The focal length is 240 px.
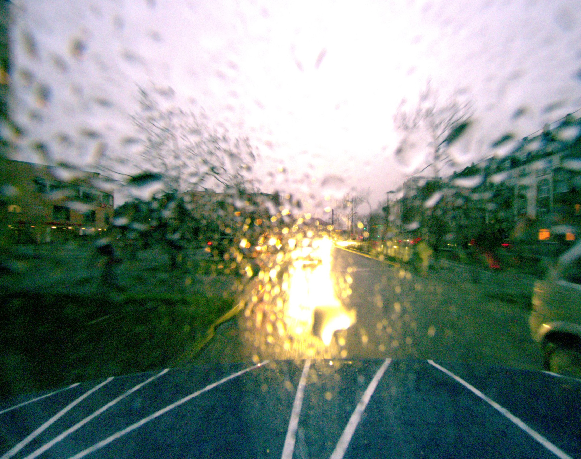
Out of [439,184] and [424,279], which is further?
[439,184]

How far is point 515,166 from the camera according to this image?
133ft

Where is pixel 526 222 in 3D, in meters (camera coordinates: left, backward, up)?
(-41.18, -38.01, 1.25)

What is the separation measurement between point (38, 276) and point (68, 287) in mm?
3050

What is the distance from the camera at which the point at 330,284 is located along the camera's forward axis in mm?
8231

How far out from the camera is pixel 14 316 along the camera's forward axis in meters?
5.16

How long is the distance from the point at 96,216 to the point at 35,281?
52.2 meters

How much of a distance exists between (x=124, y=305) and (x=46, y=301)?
225 cm

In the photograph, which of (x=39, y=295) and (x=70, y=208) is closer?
(x=39, y=295)

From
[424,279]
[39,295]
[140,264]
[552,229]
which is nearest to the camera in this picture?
[39,295]

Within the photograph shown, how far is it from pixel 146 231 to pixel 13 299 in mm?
24593

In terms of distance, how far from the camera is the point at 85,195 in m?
53.3

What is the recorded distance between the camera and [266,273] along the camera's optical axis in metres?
10.4

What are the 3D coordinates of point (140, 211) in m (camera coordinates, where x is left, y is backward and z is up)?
(15.12, -25.55, 1.75)

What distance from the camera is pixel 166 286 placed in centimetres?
833

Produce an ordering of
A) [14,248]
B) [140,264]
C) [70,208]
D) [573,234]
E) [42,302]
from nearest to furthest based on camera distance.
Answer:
[42,302]
[14,248]
[140,264]
[573,234]
[70,208]

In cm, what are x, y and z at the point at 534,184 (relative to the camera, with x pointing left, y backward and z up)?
(-4113, -3697, 765)

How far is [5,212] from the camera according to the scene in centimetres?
1077

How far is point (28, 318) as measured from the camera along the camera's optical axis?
4933mm

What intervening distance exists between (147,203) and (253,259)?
18915 mm

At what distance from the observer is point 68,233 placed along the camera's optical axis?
1907 inches

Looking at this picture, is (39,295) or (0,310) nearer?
(0,310)

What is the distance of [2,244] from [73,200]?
45350 millimetres
